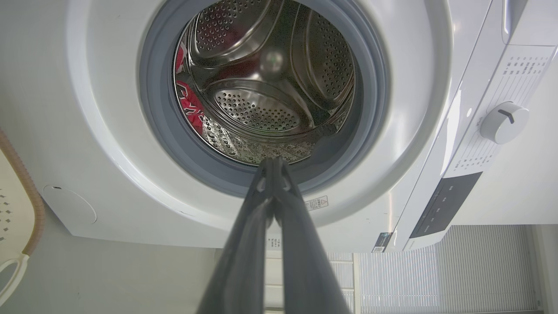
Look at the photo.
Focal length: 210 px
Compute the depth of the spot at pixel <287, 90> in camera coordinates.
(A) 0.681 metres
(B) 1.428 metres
(A) 0.681 metres
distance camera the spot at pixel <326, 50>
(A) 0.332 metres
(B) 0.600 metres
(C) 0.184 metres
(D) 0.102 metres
(B) 0.600 metres
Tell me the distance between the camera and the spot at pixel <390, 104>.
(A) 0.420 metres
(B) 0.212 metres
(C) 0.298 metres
(C) 0.298 metres
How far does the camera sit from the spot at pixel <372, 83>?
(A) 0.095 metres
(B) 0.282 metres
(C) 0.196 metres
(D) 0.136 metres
(B) 0.282 metres
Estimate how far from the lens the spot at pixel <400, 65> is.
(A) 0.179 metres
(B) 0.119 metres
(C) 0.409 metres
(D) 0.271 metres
(D) 0.271 metres
